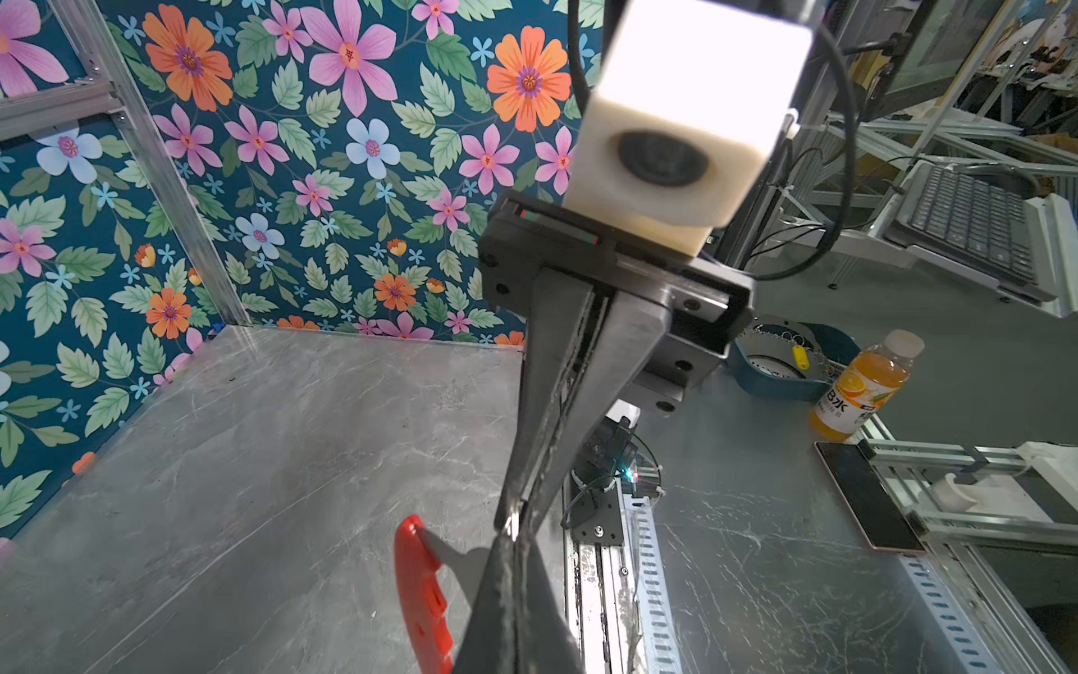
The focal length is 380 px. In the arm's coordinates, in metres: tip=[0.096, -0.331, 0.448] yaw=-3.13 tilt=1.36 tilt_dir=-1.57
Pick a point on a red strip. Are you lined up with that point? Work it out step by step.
Red strip: pixel (420, 588)
Spot straight below the gripper: below the image
Error right in the image: about -0.033 m
Error up in the image: about 0.014 m
Image right, in the arm's axes = (cos(yaw), sin(yaw)) = (cos(-3.13), sin(-3.13)) = (-1.000, -0.012)
Image up, in the arm's axes = (-sin(yaw), cos(yaw)) = (0.012, -1.000)
Move = error right * image right + error up * image up = -0.033 * (-1.000, -0.012) + 0.014 * (0.012, -1.000) = (0.033, -0.014) m
Target = tip + move = (0.096, -0.331) + (0.033, -0.014) = (0.129, -0.345) m
Distance to move = sqrt(0.033^2 + (-0.014)^2) = 0.036 m
Lined up (within 0.02 m)? 0.036 >= 0.02, so no
